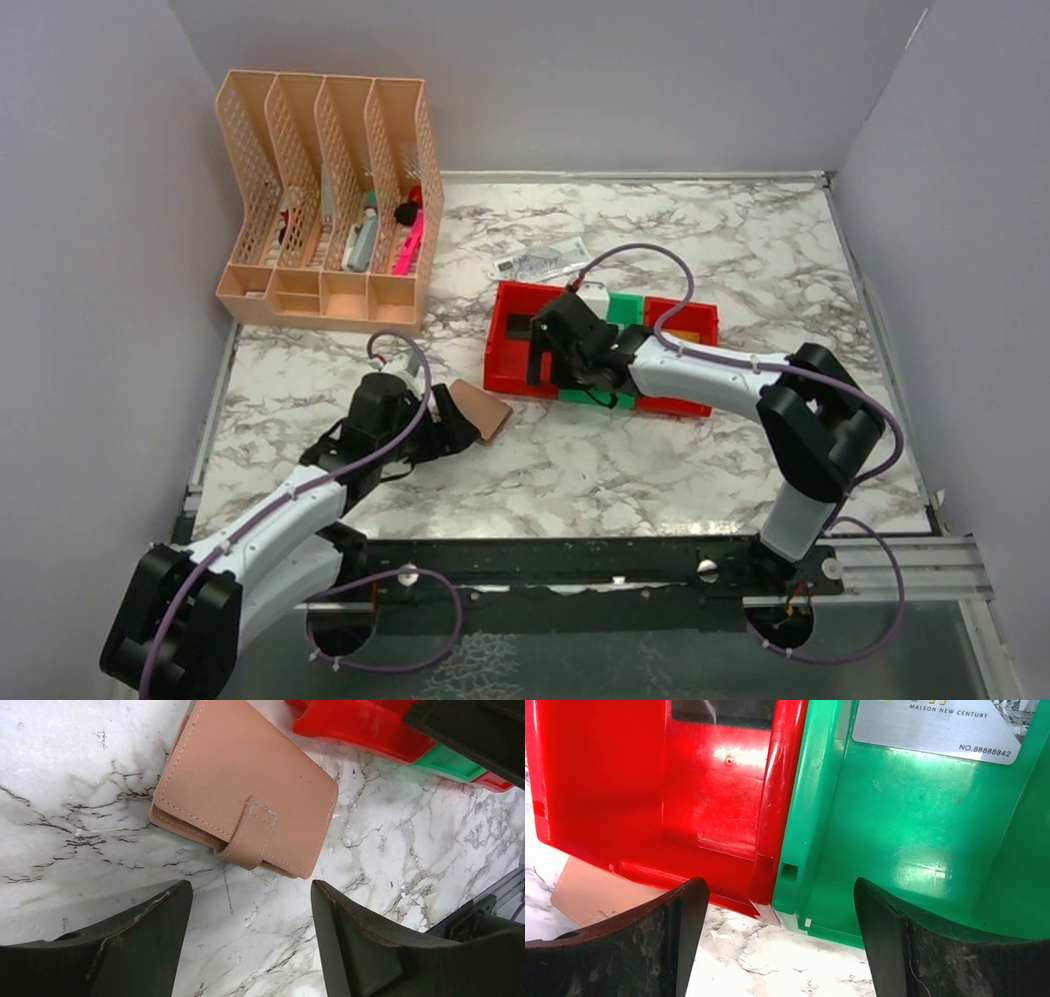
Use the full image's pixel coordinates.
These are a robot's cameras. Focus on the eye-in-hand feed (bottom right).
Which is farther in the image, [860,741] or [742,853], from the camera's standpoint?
[742,853]

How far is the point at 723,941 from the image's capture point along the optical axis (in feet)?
0.71

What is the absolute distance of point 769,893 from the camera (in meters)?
0.12

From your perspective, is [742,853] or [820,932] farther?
[742,853]

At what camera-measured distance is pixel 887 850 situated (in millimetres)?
166

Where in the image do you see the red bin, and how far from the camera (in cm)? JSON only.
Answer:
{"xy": [711, 793], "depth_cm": 18.5}

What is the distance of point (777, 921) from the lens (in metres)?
0.13

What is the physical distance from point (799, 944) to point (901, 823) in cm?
11.3

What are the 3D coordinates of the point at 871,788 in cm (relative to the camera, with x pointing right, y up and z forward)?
(4.9, 3.7, 15.9)

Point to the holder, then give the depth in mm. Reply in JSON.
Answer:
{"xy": [587, 892], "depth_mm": 205}

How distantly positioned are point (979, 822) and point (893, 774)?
0.06 metres

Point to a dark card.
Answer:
[723,711]

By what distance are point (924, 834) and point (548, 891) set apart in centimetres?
32.4

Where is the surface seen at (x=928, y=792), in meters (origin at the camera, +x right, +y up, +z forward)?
(0.080, 0.033, 0.152)

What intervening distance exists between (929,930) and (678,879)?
133 mm

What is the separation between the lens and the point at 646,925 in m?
0.09

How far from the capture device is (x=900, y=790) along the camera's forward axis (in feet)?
0.51

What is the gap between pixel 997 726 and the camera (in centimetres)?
13.6

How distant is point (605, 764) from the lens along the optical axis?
15.4 cm

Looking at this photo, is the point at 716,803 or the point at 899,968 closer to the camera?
the point at 899,968

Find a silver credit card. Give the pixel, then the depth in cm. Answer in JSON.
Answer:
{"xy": [933, 728], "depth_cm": 14.3}
